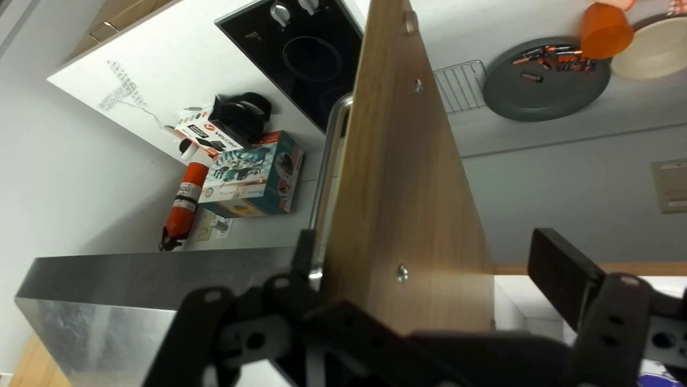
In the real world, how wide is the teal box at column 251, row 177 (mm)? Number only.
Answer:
228
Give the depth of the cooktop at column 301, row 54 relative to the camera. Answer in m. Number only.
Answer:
0.943
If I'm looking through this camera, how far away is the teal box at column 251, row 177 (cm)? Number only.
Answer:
125.4
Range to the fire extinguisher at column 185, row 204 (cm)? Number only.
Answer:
145.5
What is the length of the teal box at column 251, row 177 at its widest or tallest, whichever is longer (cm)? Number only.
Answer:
33.0
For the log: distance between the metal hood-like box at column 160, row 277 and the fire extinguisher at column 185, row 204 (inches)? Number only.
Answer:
38.0
